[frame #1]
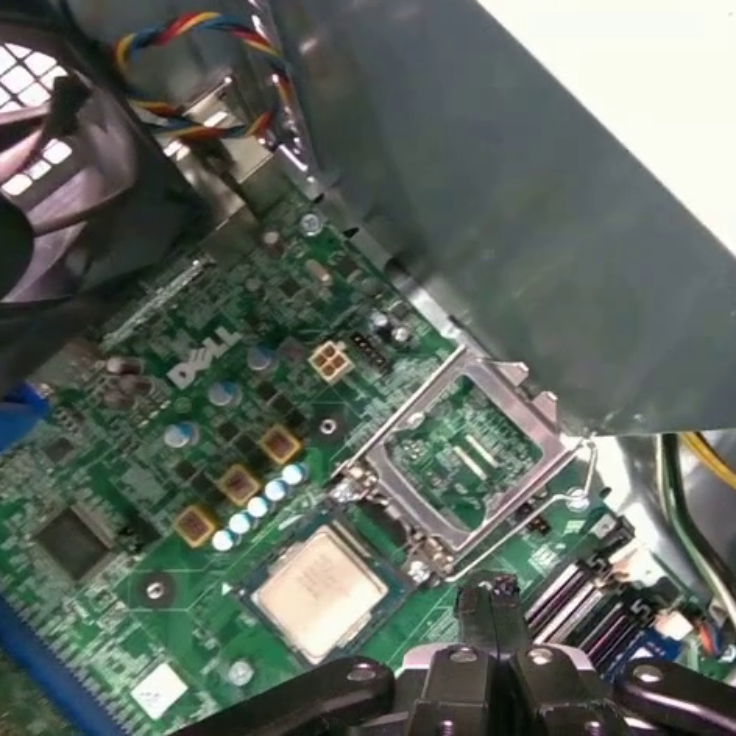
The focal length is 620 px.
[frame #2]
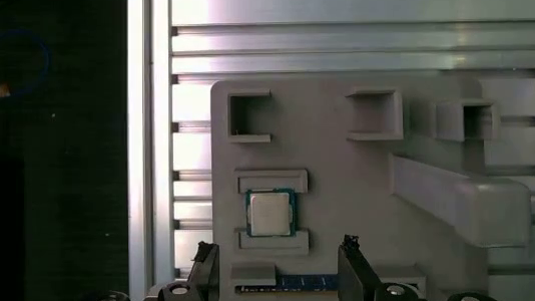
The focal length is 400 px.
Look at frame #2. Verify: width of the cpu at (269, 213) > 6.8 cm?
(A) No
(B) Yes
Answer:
A
